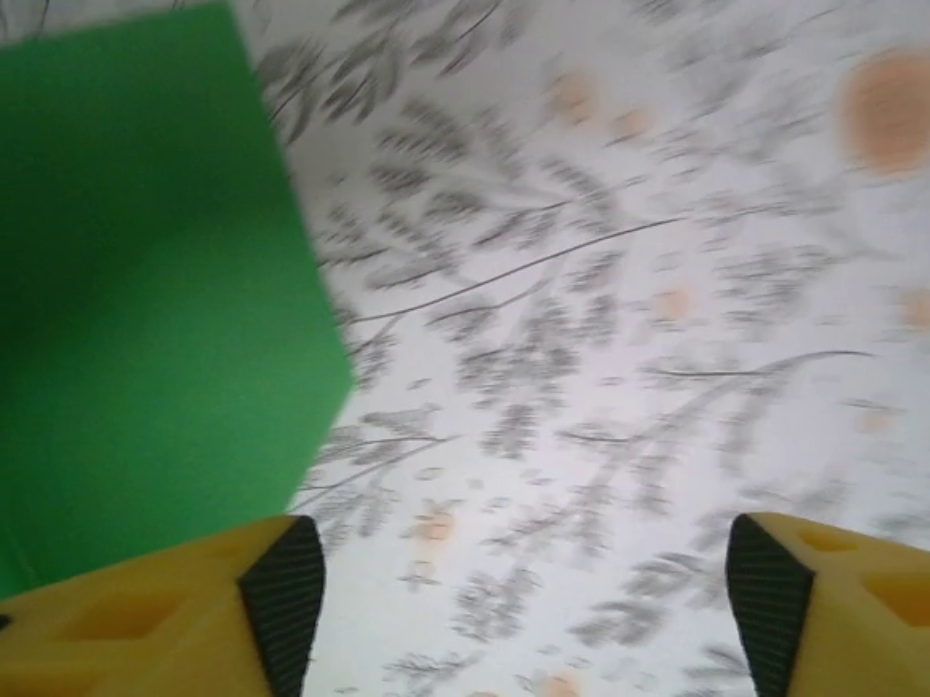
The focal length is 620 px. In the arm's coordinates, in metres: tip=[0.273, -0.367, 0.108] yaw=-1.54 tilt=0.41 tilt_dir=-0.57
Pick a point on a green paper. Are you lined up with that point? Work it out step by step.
Green paper: pixel (144, 284)
Spot straight below the gripper: (451, 399)
Error right in the picture ~ -0.078 m
Error up in the picture ~ 0.036 m
Picture right, in the arm's axes = (cos(yaw), sin(yaw)) = (cos(-1.54), sin(-1.54)) = (0.031, -1.000)
Picture up, in the arm's axes = (-sin(yaw), cos(yaw)) = (1.000, 0.031)
Move = error right * picture right + error up * picture up = -0.078 * (0.031, -1.000) + 0.036 * (1.000, 0.031) = (0.034, 0.079) m
Target = tip + move = (0.273, -0.367) + (0.034, 0.079) = (0.307, -0.288) m
Distance to move = sqrt(0.034**2 + 0.079**2) = 0.086 m
Lined up (within 0.02 m)? 0.086 >= 0.02, so no
